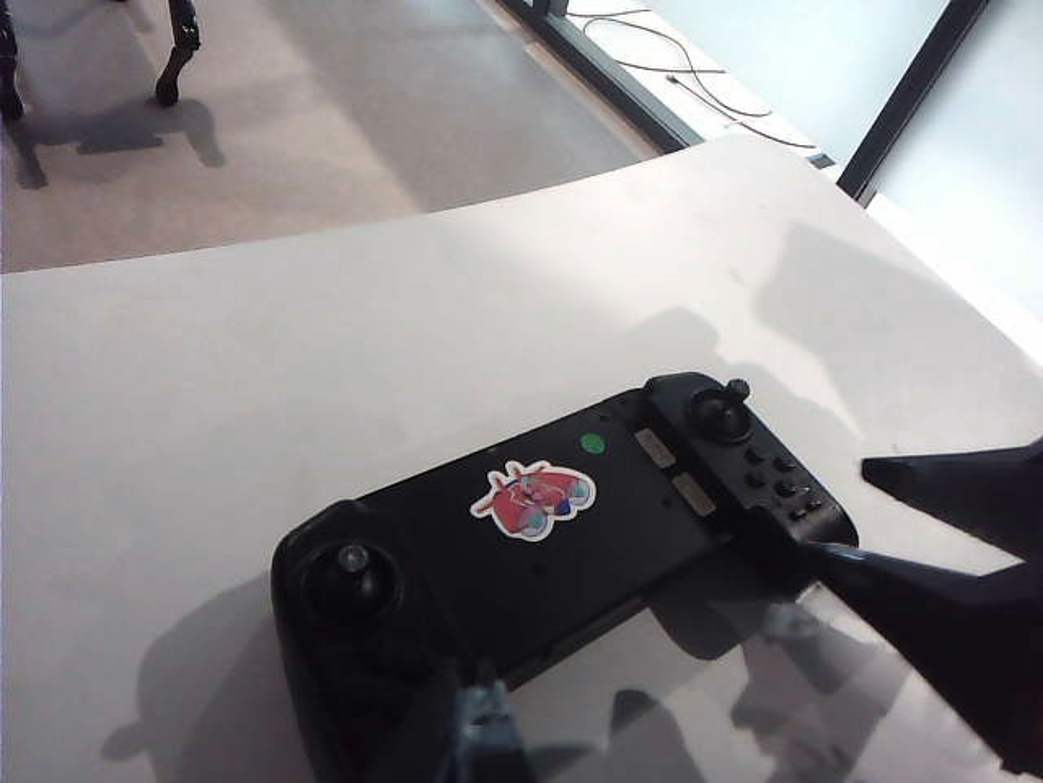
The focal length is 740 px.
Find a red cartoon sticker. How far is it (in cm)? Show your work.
Location: (538, 496)
Edges: (488, 476), (573, 518)
Size in pixels = √((573 - 488)² + (518 - 476)²) = 95 px
Physical size ≈ 3.7 cm
Distance from the camera = focal length × physical size / size in pixels = 740 × 3.7 / 95 = 28.8 cm
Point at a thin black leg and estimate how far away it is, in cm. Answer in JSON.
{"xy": [183, 44], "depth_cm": 139.1}
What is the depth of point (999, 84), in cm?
121.0
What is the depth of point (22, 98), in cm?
150.7
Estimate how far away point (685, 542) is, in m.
0.30
